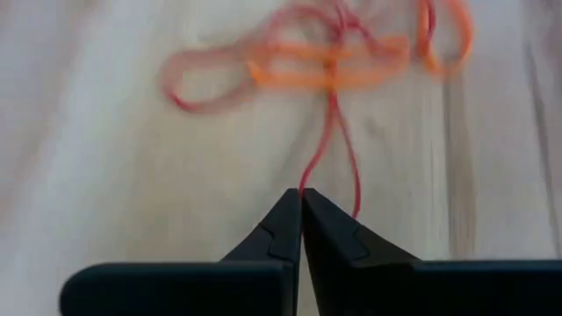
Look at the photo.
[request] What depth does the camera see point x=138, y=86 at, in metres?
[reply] 0.137 m
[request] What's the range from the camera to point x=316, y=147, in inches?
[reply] 5.1 in
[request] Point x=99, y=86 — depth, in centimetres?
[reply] 13.6 cm
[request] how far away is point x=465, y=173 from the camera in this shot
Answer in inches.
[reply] 5.0 in
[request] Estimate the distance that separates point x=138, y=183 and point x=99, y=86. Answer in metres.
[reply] 0.053 m
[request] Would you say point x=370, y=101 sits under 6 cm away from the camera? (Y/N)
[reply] N
